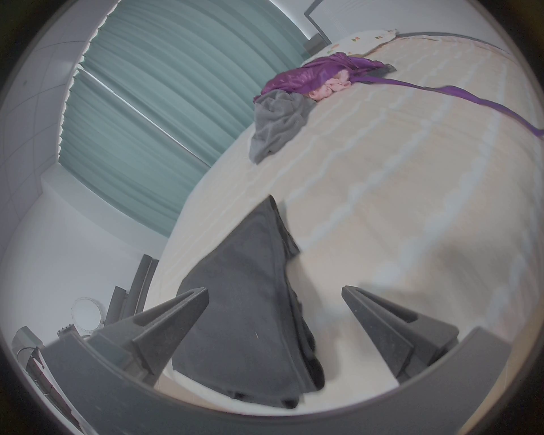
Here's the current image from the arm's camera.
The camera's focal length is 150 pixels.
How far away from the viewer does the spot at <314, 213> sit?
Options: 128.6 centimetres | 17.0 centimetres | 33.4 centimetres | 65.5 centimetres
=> 17.0 centimetres
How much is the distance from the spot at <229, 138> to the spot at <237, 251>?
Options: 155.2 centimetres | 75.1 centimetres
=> 155.2 centimetres
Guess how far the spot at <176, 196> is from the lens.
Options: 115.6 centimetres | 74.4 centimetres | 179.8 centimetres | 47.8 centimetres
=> 179.8 centimetres
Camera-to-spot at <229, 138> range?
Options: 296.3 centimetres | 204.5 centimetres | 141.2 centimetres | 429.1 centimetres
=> 141.2 centimetres
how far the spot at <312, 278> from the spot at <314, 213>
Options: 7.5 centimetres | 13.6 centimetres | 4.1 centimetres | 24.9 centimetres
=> 7.5 centimetres
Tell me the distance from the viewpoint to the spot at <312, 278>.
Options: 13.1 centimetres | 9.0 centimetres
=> 13.1 centimetres
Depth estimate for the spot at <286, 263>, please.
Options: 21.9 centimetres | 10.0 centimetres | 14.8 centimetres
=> 14.8 centimetres
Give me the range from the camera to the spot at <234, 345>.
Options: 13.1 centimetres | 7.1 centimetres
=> 13.1 centimetres
